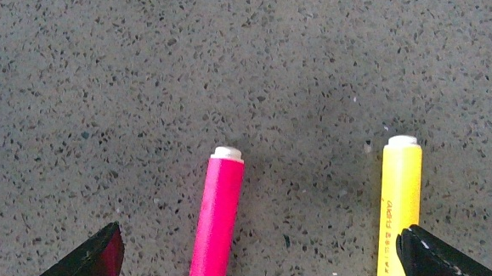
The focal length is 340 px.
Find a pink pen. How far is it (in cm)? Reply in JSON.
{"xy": [225, 165], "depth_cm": 14.5}
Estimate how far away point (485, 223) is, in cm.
14.6
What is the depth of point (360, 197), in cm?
15.1
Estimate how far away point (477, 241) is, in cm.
14.5
